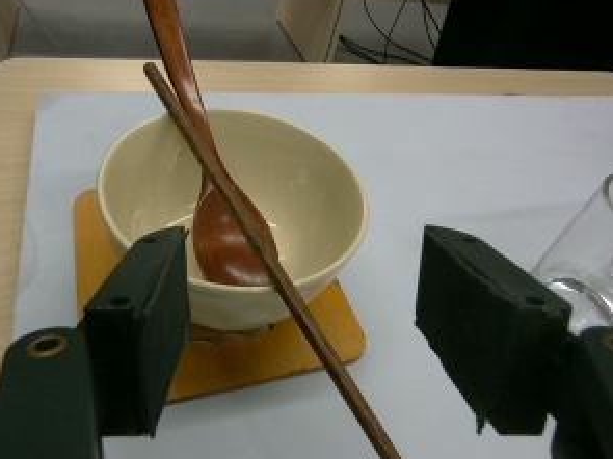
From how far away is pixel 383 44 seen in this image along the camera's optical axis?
2219 mm

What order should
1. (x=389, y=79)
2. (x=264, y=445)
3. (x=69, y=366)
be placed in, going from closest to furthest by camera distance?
(x=69, y=366)
(x=264, y=445)
(x=389, y=79)

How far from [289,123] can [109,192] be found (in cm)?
10.3

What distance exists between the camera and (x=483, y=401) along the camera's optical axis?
0.267 ft

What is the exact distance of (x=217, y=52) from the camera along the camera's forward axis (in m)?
1.857

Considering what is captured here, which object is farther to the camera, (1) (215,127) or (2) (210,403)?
(1) (215,127)

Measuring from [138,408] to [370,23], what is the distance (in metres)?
2.479

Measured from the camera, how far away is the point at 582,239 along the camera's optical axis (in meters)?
0.248

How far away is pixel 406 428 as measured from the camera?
0.215 meters

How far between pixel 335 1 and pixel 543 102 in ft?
4.539

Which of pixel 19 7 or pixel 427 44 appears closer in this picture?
pixel 19 7

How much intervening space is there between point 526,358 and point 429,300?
2.8 centimetres

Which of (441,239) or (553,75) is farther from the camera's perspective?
(553,75)

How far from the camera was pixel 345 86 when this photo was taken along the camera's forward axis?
0.480m

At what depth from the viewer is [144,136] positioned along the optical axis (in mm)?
216

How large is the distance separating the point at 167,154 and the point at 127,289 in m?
0.171

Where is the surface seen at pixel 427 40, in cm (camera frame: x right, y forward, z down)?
(58.4, 225.1, -92.5)

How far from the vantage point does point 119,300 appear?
0.231 feet

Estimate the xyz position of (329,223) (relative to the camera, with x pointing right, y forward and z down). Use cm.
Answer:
(1.1, 23.4, -0.3)

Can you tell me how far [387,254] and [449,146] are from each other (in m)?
0.159

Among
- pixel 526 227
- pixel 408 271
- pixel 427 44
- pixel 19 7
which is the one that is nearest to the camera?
pixel 408 271

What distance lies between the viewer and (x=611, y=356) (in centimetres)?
6.5

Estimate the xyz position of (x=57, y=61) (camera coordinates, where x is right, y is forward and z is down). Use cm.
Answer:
(-23.1, 39.6, -15.6)
